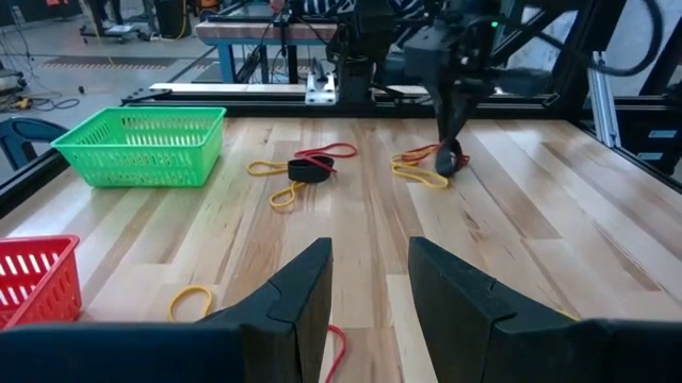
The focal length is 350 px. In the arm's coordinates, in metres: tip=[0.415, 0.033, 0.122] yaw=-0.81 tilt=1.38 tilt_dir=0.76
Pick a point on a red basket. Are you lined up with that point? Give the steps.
Red basket: at (36, 294)
Where the gripper would land, going straight down: below the picture
Error right in the picture ≈ -0.181 m
Error up in the picture ≈ 0.049 m
Picture right, in the arm's axes = (cos(yaw), sin(yaw)) = (cos(-0.81), sin(-0.81)) = (0.689, -0.724)
Picture up, in the arm's axes = (-sin(yaw), cos(yaw)) = (0.724, 0.689)
Move = error right * picture right + error up * picture up = -0.181 * (0.689, -0.724) + 0.049 * (0.724, 0.689) = (-0.089, 0.165) m
Goal = tip + move = (0.415, 0.033) + (-0.089, 0.165) = (0.326, 0.198) m
Length of the move = sqrt((-0.089)^2 + 0.165^2) = 0.187 m
Lined up (within 0.02 m)? 0.187 >= 0.02, so no
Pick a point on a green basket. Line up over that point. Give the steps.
Green basket: at (139, 147)
Where the gripper would land, going straight down: below the picture
Error right in the picture ≈ -0.216 m
Error up in the picture ≈ 0.234 m
Picture right, in the arm's axes = (cos(yaw), sin(yaw)) = (cos(-0.81), sin(-0.81)) = (0.689, -0.724)
Picture up, in the arm's axes = (-sin(yaw), cos(yaw)) = (0.724, 0.689)
Move = error right * picture right + error up * picture up = -0.216 * (0.689, -0.724) + 0.234 * (0.724, 0.689) = (0.021, 0.318) m
Goal = tip + move = (0.415, 0.033) + (0.021, 0.318) = (0.436, 0.351) m
Length of the move = sqrt(0.021^2 + 0.318^2) = 0.319 m
Lined up before the move (within 0.02 m)? 0.319 >= 0.02, so no
